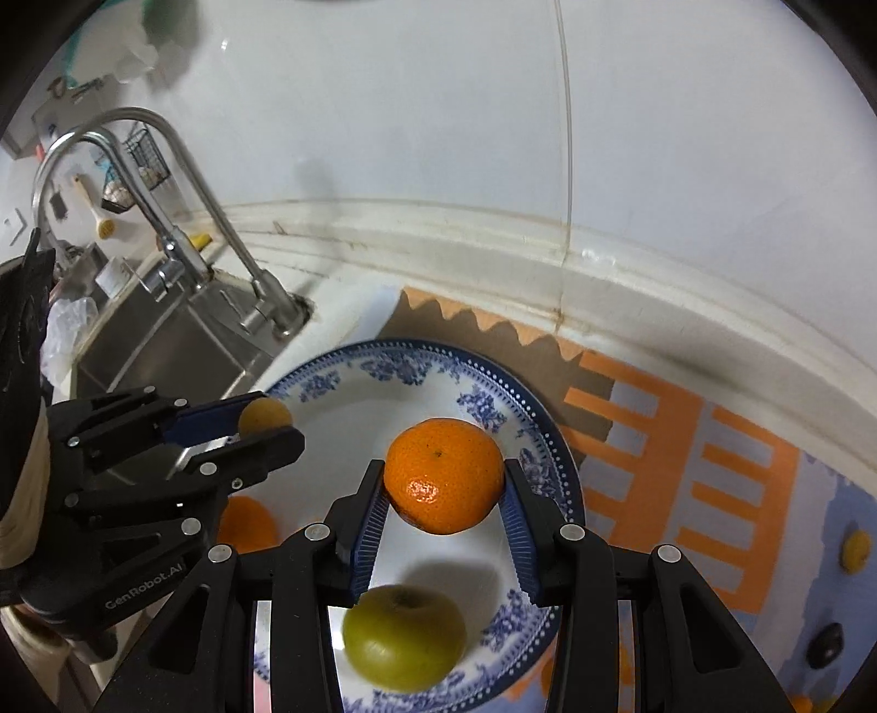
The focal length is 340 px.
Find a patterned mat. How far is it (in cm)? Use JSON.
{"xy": [685, 439], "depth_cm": 14.6}
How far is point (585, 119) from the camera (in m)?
0.114
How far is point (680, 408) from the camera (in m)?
0.155
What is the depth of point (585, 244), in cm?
17.4
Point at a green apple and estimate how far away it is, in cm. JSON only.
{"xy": [404, 637], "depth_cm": 8.9}
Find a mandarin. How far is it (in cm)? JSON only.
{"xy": [443, 475], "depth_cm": 9.8}
